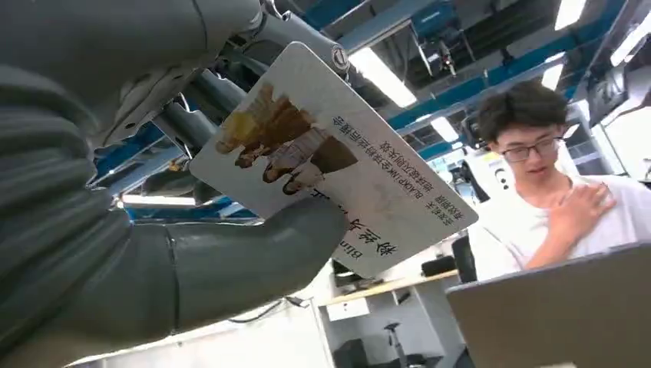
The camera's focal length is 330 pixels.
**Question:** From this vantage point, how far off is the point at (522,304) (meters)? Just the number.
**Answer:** 0.267

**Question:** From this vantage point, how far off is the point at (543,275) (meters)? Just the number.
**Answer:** 0.259

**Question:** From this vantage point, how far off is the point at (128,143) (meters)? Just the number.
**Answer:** 2.943

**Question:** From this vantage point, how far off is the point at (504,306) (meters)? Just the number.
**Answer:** 0.273

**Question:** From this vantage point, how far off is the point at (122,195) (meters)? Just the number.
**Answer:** 3.282

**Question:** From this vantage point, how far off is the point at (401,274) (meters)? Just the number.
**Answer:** 2.996

